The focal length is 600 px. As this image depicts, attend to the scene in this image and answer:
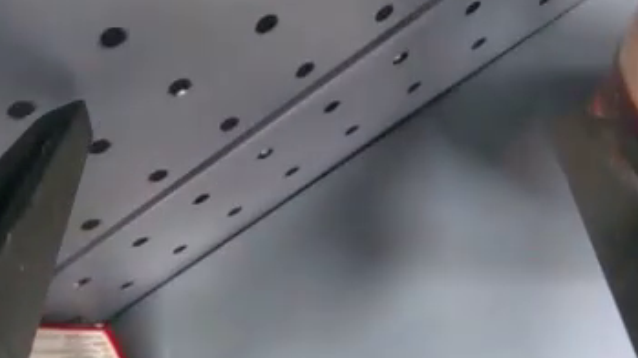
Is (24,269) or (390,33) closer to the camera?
(24,269)

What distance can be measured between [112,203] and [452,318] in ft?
0.355

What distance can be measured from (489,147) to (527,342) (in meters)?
0.061

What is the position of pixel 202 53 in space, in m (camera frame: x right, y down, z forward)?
(-0.026, -0.028, 0.130)

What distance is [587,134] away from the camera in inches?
4.63

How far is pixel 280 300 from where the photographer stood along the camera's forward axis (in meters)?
0.209

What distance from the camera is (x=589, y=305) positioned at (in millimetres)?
180

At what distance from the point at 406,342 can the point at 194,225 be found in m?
0.078

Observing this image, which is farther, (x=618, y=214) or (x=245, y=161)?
(x=245, y=161)

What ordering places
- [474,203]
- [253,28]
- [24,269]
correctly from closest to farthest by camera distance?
[24,269]
[253,28]
[474,203]

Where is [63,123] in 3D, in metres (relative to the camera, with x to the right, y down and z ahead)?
(-0.049, -0.011, 0.111)

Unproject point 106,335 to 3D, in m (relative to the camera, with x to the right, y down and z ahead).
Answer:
(-0.080, 0.058, 0.221)

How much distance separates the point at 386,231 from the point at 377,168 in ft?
0.071

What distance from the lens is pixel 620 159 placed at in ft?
0.360

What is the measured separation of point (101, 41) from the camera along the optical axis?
113 millimetres

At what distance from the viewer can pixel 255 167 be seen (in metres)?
0.184

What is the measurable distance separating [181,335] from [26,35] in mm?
141

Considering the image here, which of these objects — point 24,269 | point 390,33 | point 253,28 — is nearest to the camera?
point 24,269

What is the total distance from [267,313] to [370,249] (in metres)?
0.042

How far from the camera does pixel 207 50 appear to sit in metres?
0.130

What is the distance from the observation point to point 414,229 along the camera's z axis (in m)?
0.200

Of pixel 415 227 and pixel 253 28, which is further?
pixel 415 227

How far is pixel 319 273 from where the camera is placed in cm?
20.7
